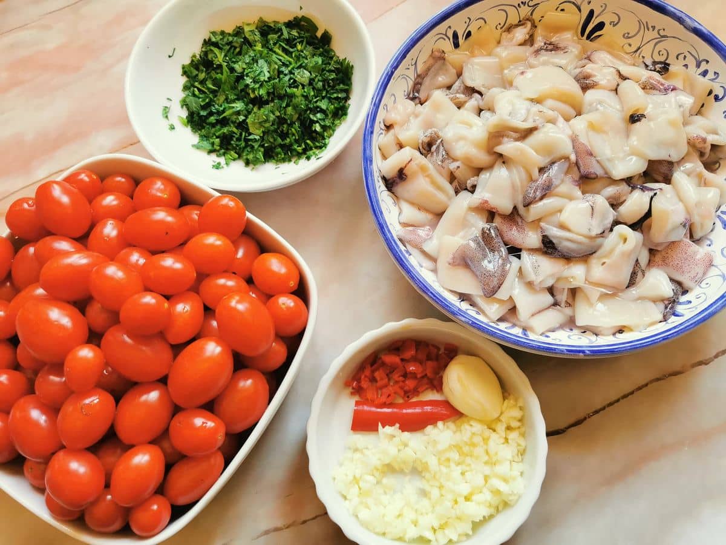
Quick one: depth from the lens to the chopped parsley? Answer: 15.5 inches or so.
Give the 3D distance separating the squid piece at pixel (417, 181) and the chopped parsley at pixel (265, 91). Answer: That's roughly 3.4 inches.
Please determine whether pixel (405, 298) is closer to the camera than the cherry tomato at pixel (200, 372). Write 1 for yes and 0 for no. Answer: 0
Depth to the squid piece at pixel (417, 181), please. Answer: It's about 14.4 inches away.
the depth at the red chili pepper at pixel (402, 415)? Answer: Roughly 14.4 inches.
